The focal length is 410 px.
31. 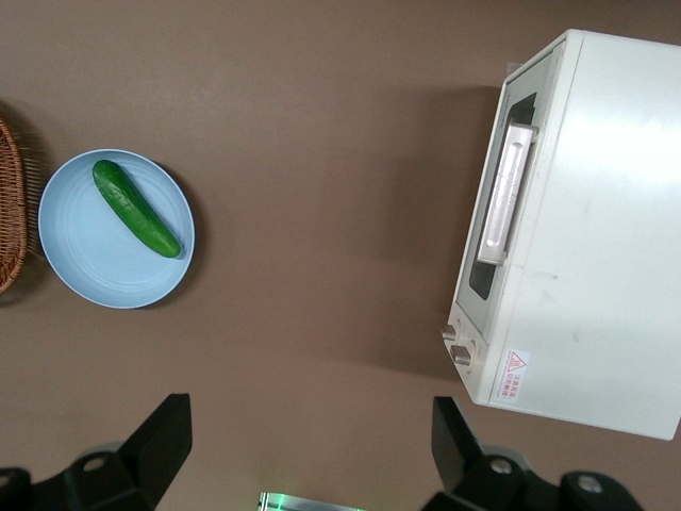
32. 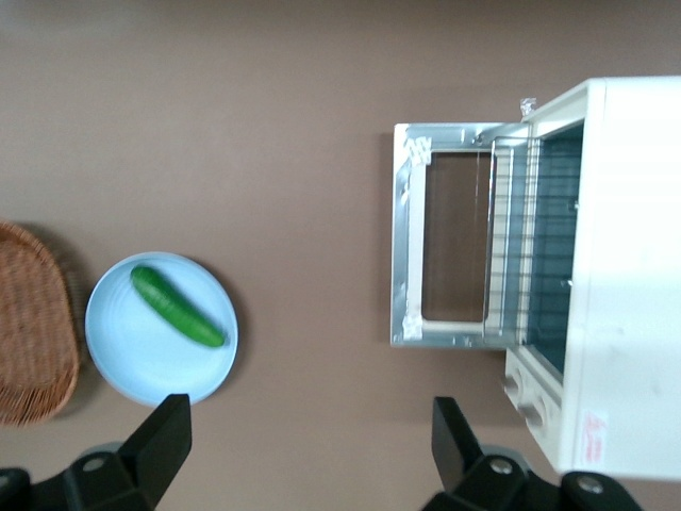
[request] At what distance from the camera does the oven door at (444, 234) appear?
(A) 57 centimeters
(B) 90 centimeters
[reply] (A) 57 centimeters
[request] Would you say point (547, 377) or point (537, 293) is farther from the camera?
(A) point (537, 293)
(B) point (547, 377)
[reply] (A) point (537, 293)
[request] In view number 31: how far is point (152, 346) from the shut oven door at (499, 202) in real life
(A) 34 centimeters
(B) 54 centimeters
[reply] (B) 54 centimeters
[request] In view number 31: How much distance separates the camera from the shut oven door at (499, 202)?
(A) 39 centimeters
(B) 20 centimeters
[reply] (A) 39 centimeters
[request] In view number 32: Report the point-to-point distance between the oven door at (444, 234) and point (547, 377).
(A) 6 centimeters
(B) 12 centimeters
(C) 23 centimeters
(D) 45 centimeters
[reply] (C) 23 centimeters
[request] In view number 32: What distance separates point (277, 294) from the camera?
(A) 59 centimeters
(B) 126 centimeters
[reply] (A) 59 centimeters
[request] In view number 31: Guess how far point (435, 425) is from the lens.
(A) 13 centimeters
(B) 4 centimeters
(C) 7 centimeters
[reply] (A) 13 centimeters
